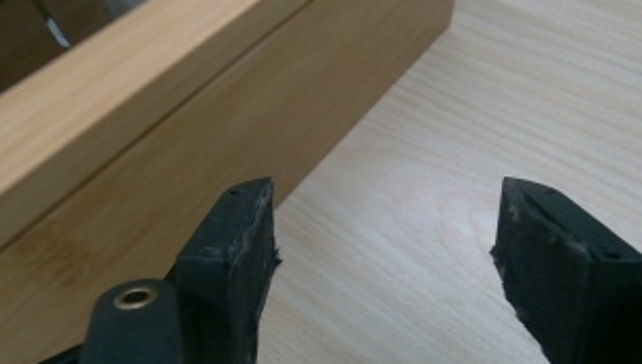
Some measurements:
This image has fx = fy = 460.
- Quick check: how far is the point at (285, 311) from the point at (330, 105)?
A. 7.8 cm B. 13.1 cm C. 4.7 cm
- A.
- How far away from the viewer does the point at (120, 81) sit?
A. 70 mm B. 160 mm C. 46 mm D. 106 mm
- D.
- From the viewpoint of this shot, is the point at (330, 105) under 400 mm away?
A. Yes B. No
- A.
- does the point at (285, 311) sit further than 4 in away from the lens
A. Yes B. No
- A.
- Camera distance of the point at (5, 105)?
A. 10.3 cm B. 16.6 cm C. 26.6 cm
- A.
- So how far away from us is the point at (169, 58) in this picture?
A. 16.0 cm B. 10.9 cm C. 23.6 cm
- B.
